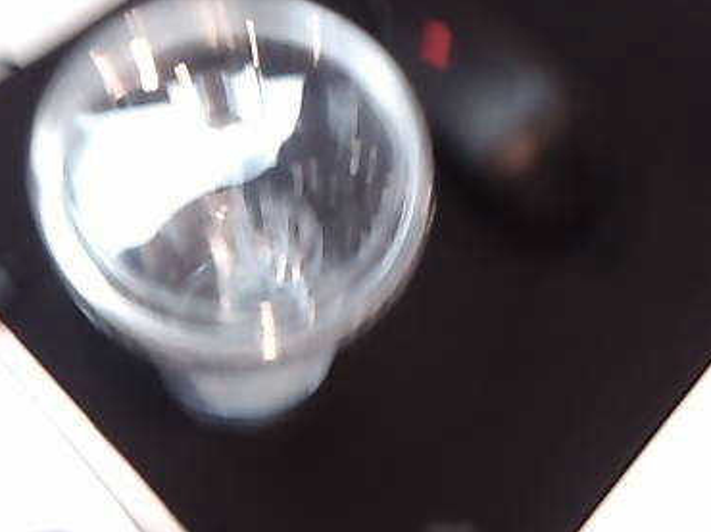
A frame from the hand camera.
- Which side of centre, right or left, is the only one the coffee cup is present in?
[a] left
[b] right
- a
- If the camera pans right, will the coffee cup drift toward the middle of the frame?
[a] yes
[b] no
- b
